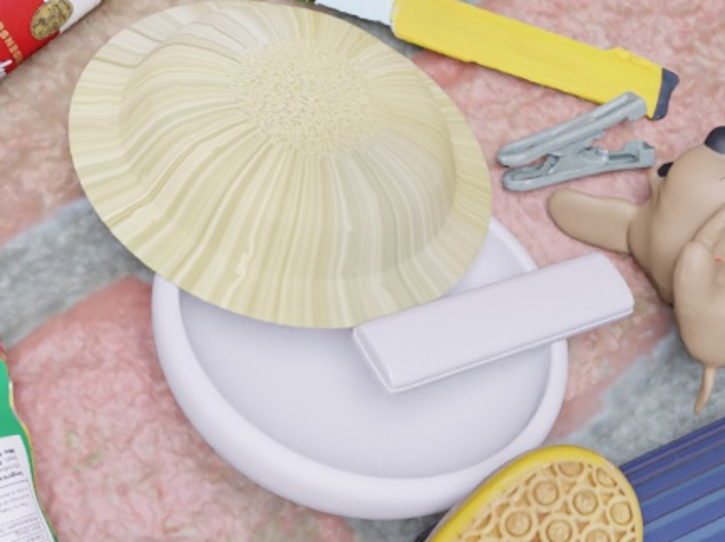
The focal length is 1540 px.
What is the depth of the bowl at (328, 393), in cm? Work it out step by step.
Opposite edges: (160, 367), (567, 367)
True size: about 17.4 cm
Size in the image = 567 - 160 = 407 px
Depth = focal length * true size / size in the image = 1540 * 17.4 / 407 = 65.8 cm
